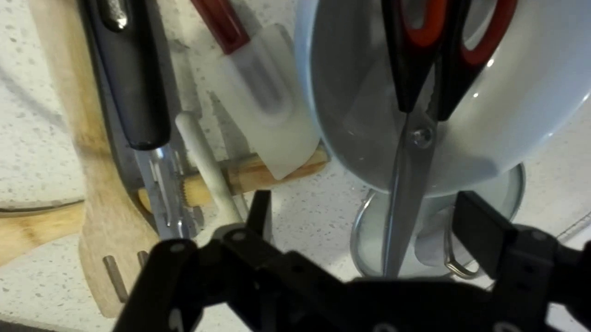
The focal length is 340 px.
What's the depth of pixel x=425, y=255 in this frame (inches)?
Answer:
About 12.0 inches
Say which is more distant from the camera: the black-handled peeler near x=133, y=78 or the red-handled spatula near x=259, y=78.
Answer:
The red-handled spatula
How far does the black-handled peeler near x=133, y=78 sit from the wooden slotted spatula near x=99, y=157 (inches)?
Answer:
About 1.9 inches
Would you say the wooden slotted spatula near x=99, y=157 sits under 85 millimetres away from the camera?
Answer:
No
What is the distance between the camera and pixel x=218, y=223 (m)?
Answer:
About 0.254 metres
